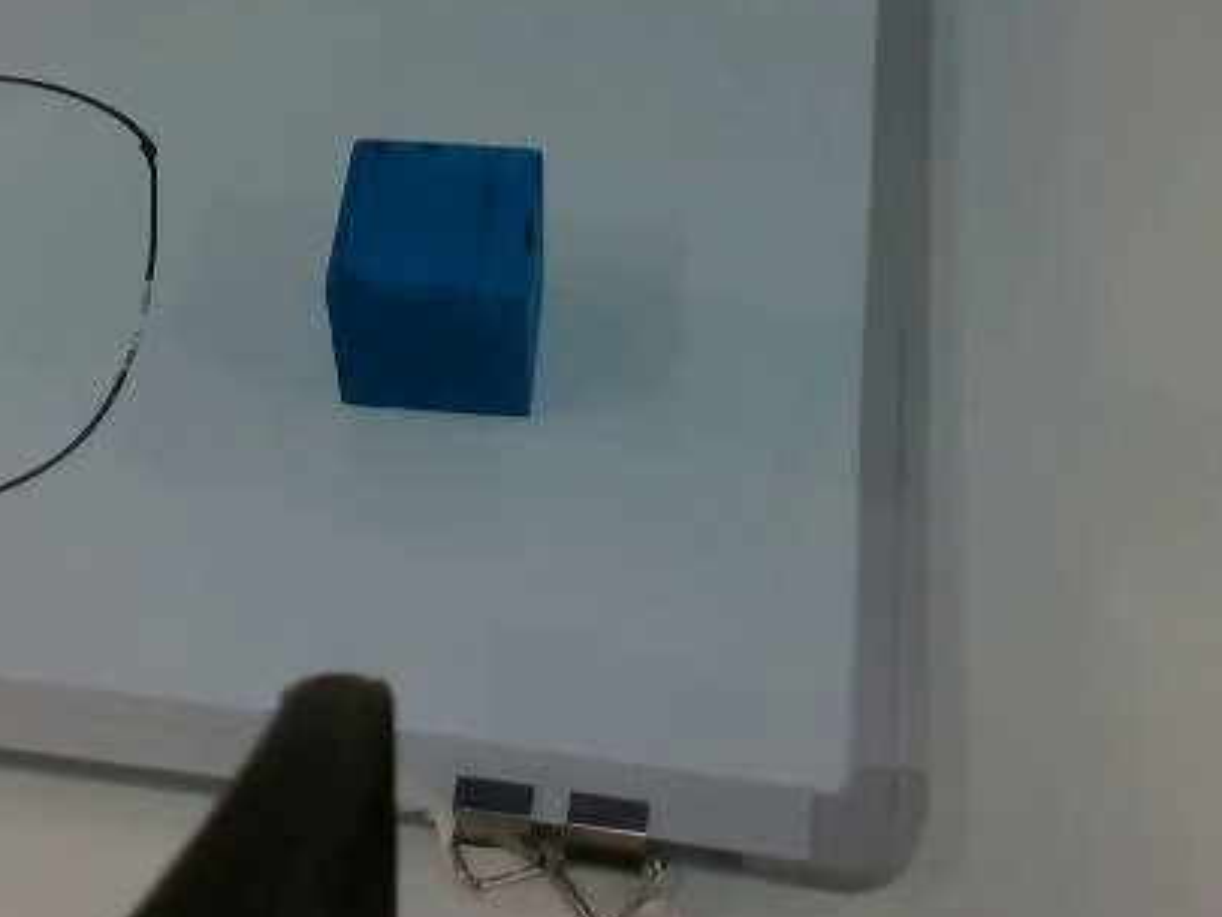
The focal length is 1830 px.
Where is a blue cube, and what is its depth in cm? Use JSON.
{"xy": [439, 227], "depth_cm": 44.0}
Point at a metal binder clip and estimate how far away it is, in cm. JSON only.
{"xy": [487, 806], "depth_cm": 39.5}
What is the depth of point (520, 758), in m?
0.405
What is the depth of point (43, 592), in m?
0.439
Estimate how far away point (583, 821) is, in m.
0.392
